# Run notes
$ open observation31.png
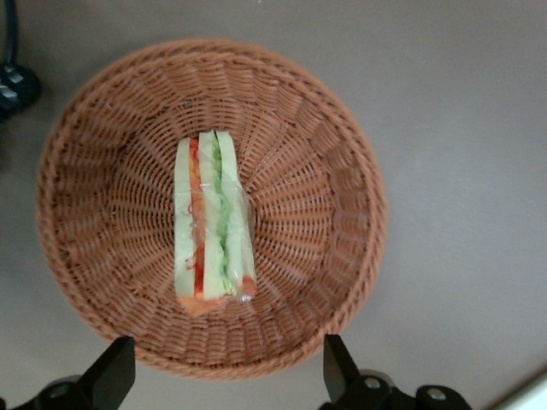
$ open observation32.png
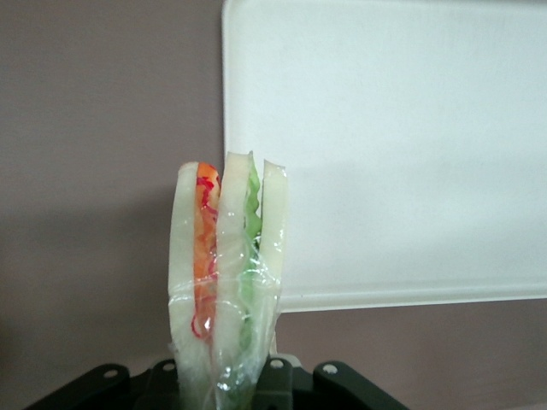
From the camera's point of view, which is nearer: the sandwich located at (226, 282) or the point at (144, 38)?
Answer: The sandwich located at (226, 282).
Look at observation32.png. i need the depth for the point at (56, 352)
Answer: Approximately 11 inches.
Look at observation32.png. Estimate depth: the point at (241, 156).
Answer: Approximately 6 inches.
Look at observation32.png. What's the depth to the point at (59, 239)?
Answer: Approximately 11 inches.
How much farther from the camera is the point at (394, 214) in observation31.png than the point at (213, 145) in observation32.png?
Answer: 2 inches.
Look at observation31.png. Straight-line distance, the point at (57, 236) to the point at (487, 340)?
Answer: Approximately 17 inches.
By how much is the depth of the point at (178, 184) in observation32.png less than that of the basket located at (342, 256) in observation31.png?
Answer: 6 inches.
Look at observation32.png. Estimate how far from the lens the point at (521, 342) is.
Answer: Approximately 13 inches.
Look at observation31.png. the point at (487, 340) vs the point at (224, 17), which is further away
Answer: The point at (487, 340).
